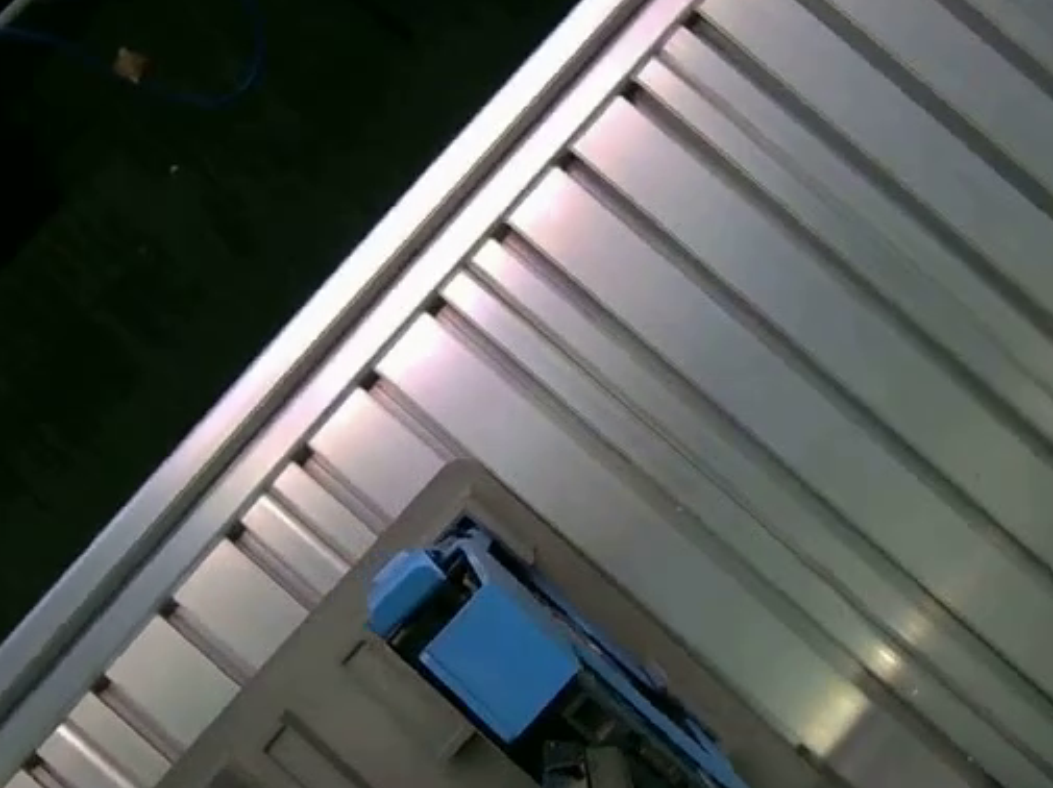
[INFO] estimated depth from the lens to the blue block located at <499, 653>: 16.7 centimetres
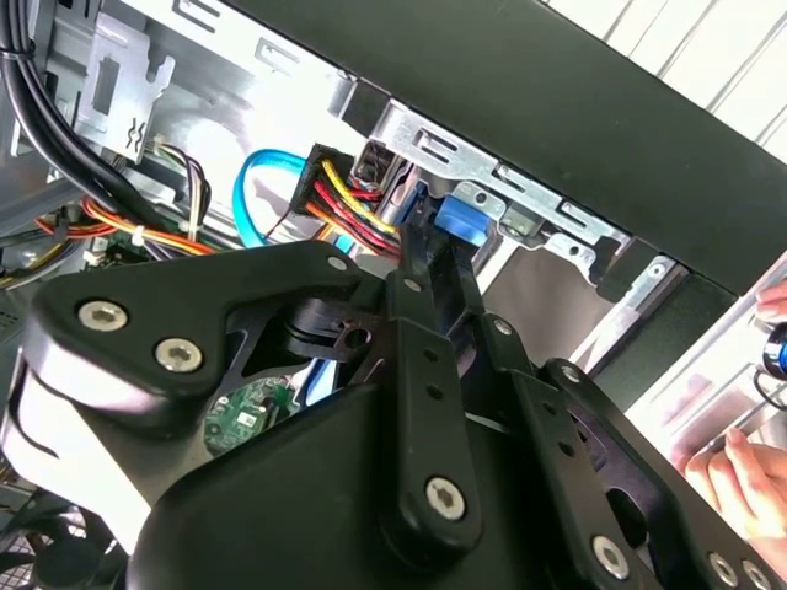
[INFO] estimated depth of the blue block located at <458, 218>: 15.1 centimetres
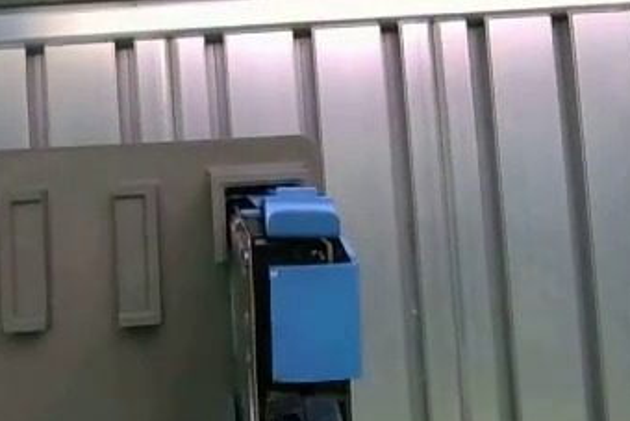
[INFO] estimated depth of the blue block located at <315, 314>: 16.5 centimetres
